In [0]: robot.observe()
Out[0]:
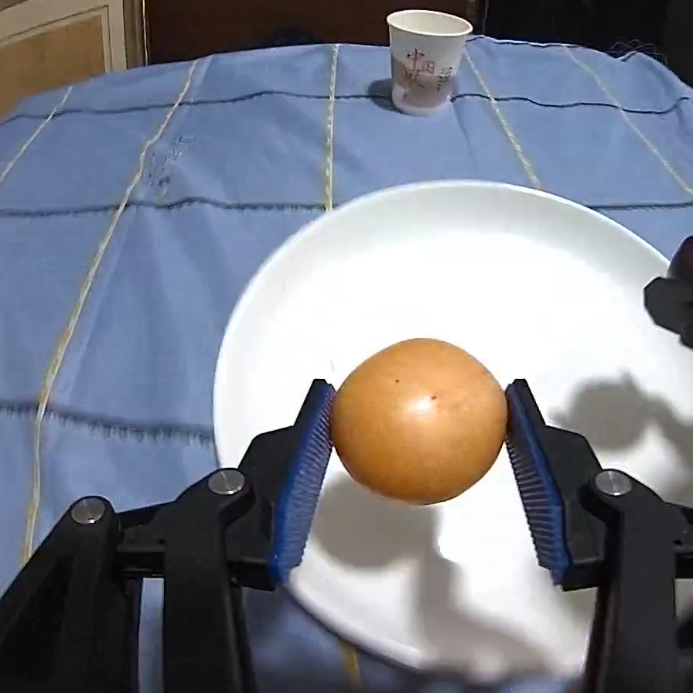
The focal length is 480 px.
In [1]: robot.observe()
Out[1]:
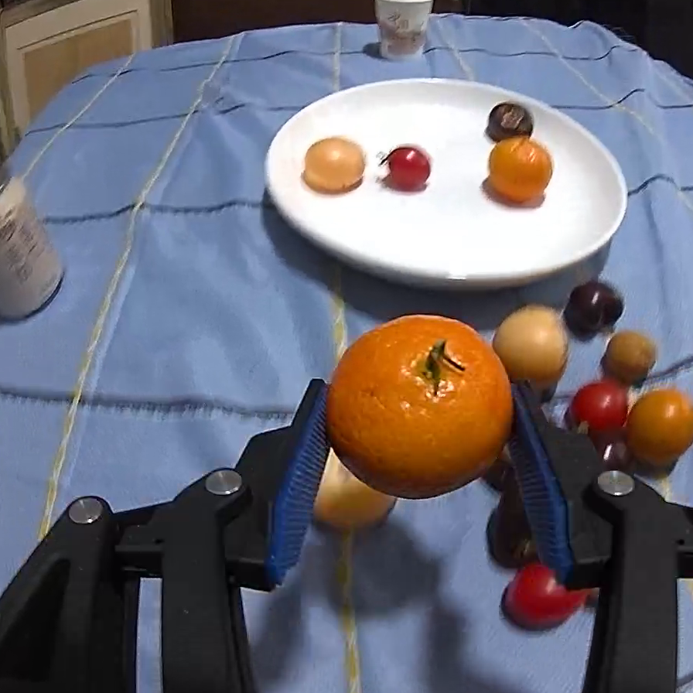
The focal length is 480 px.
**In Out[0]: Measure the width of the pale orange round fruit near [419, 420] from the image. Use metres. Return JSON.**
{"estimate_m": 0.039}

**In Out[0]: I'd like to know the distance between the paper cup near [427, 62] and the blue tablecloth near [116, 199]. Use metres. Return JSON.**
{"estimate_m": 0.271}

